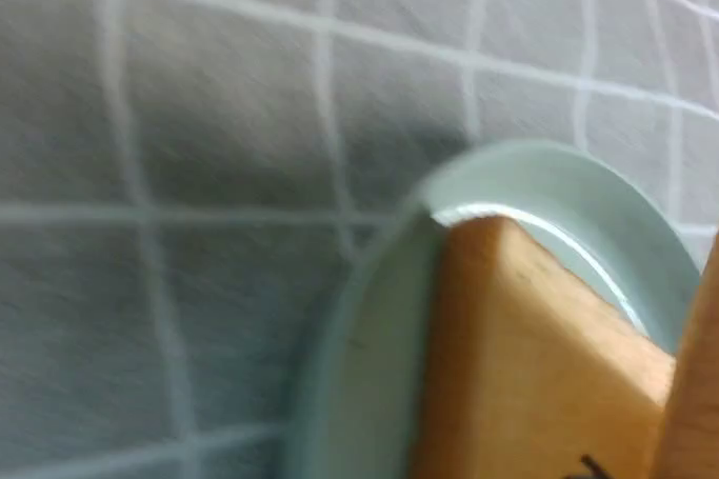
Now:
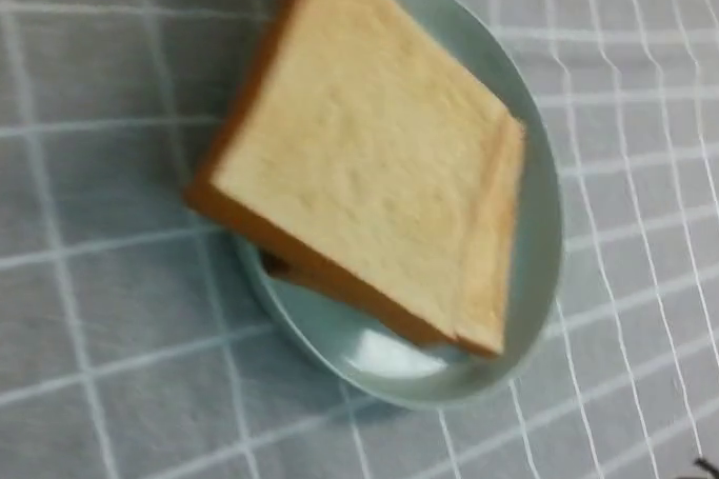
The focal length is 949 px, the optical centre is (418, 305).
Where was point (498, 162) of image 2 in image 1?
hidden
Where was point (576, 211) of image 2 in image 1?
out of view
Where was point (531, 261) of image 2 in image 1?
out of view
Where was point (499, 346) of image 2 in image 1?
out of view
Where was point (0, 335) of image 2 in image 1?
out of view
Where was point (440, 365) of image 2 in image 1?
out of view
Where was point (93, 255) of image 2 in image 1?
out of view
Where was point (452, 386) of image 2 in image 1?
out of view
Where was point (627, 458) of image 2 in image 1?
out of view
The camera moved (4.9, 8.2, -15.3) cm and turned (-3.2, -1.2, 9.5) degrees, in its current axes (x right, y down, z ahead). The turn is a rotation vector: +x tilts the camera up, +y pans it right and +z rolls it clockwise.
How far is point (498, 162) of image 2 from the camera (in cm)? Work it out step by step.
Match in image 1: hidden, so can't triangulate
Estimated depth ≈ 40.7 cm
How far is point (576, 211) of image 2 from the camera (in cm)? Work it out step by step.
Match in image 1: out of view, so can't triangulate
Estimated depth ≈ 49.3 cm
